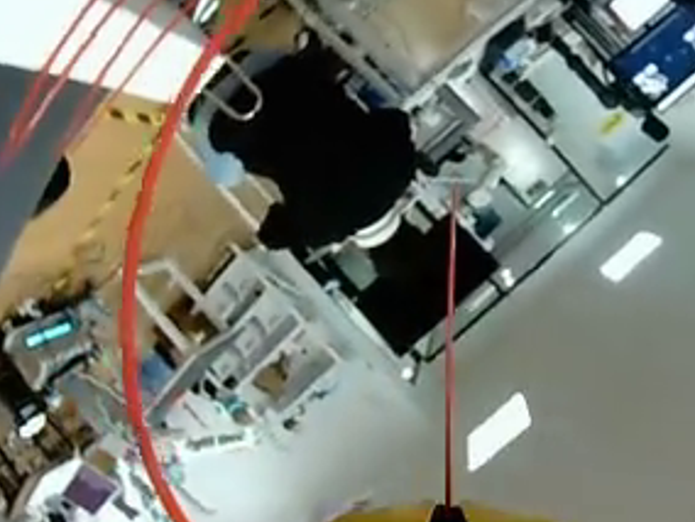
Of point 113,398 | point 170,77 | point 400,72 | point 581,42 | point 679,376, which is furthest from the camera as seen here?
point 581,42

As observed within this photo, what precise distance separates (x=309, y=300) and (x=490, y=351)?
2.06 metres

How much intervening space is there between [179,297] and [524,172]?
417.6 centimetres

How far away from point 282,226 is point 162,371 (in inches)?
171.30

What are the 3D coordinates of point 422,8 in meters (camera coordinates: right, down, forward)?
(0.440, -1.711, 3.183)

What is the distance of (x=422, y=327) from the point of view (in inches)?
87.55

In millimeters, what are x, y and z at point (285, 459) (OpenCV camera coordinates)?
(-712, 2047, 5122)

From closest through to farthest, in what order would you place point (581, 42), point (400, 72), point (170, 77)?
point (170, 77) → point (400, 72) → point (581, 42)

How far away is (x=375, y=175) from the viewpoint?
1475 millimetres

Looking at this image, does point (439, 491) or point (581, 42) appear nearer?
point (581, 42)

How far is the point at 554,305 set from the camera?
504.7 centimetres

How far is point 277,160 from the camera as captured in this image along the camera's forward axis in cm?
147.4

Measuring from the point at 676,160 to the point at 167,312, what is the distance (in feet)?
19.70

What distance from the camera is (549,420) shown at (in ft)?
10.42

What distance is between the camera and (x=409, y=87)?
1.83 metres

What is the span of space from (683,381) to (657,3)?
6.467 feet

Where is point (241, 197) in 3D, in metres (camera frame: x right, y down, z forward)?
(-0.818, -0.480, 3.861)

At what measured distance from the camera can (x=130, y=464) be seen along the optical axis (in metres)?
2.73

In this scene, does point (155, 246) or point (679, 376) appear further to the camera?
point (155, 246)

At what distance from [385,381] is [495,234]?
98.41 inches

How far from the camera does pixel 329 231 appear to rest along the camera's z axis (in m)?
1.52

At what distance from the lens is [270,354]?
468.3 centimetres

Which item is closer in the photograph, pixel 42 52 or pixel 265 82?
pixel 42 52
